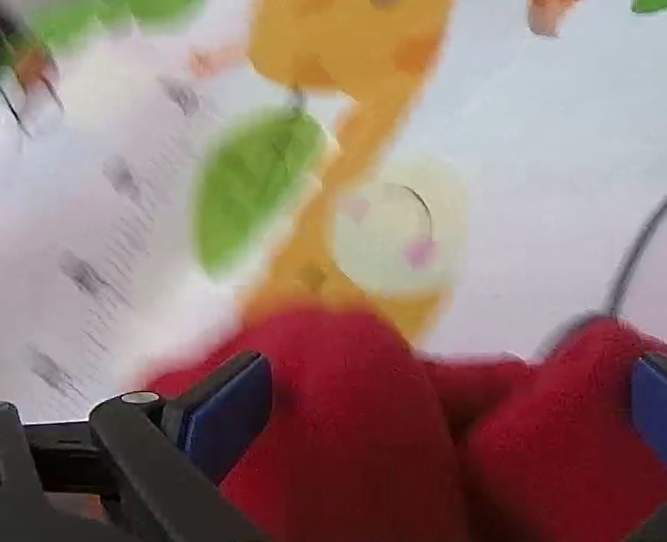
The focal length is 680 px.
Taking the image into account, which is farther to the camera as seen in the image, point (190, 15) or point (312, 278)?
point (190, 15)

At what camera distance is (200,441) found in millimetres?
107

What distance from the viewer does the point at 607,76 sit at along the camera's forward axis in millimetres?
344

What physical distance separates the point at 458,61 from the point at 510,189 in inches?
7.21

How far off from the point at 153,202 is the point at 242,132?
10.3cm

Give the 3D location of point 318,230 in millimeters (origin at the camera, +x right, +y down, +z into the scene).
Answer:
(-10, -27, 456)

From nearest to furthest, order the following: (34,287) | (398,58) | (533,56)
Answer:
(533,56)
(398,58)
(34,287)

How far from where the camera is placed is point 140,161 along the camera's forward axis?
623mm

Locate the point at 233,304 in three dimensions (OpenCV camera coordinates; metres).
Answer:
(-0.072, 0.025, 0.490)

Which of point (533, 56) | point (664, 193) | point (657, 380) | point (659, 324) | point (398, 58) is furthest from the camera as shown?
point (398, 58)

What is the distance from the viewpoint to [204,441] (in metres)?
0.107

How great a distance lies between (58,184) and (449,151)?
41.7cm

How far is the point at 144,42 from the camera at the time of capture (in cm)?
68.3

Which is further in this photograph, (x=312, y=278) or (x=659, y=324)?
(x=312, y=278)

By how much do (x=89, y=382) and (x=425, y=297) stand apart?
37.8 cm

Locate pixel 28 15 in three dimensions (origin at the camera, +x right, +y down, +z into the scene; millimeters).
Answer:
(-1275, -984, 2441)

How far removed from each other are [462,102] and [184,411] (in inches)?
14.77

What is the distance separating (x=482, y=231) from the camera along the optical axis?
0.329 metres

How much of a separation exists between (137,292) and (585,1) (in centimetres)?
43.6

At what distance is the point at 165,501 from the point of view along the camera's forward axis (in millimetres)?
73

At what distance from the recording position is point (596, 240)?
26.9 centimetres

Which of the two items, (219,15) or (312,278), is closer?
(312,278)

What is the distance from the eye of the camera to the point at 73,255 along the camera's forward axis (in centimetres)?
61.6
